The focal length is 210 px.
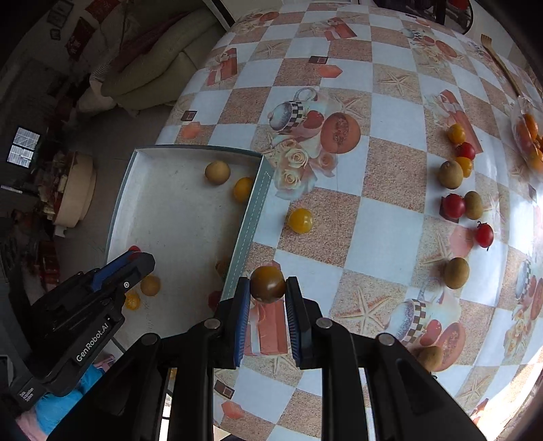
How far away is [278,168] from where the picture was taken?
0.206 m

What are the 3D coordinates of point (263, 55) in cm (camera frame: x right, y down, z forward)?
(-0.5, -27.7, 24.3)

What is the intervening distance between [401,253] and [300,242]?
0.094 meters

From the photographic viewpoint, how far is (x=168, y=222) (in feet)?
0.788

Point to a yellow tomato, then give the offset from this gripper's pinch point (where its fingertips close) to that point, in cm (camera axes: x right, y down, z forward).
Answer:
[300, 221], offset (2.8, -4.5, 4.4)

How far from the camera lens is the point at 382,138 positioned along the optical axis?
17.0 centimetres

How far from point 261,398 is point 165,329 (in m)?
0.144

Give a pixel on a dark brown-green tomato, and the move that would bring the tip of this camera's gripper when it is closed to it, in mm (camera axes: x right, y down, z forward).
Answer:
(267,284), offset (0, -7, -16)

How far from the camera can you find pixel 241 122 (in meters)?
0.232

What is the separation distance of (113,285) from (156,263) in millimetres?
123

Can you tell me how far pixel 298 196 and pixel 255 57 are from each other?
25.6 centimetres

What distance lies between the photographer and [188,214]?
0.757 feet

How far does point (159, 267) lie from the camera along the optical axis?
0.776ft

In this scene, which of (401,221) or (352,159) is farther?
(352,159)

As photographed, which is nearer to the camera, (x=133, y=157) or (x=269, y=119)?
(x=269, y=119)

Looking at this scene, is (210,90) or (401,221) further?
(210,90)

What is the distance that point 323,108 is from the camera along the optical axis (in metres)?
0.197

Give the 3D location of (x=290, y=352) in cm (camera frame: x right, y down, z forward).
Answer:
(2.3, 11.7, 17.7)

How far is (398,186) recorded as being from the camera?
0.528 feet
